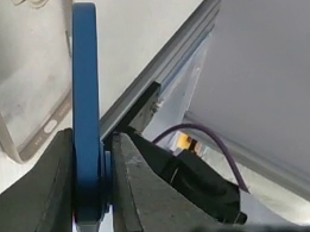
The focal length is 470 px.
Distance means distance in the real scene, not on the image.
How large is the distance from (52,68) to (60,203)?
22.1 centimetres

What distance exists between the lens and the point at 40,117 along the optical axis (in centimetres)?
31.7

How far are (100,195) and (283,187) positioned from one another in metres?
0.761

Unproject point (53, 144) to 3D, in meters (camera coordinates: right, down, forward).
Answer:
(-0.028, 0.008, 0.126)

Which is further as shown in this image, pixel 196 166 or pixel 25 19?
pixel 196 166

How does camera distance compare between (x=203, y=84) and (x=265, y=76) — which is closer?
(x=265, y=76)

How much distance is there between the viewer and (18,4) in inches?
8.91

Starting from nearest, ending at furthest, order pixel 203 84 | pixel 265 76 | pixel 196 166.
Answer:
pixel 196 166, pixel 265 76, pixel 203 84

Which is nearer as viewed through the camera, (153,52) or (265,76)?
(153,52)

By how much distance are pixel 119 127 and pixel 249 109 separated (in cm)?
36.4

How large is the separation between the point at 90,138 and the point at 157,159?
36.0 cm

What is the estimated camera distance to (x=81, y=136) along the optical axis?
13.7 cm

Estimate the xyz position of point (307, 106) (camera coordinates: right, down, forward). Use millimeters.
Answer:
(233, -16, 752)

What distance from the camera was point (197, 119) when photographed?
2.910 feet

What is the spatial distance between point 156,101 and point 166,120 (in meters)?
0.165

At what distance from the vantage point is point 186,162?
19.23 inches

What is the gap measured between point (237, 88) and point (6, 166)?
541 mm

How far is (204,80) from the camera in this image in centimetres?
81.4

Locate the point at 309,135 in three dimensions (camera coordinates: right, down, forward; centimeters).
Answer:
(24.6, 2.9, 78.8)

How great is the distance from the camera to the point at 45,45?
27.6 centimetres

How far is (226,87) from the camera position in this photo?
2.638 feet

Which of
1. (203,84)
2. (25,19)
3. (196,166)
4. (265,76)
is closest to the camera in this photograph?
(25,19)

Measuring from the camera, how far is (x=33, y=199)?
8.8cm
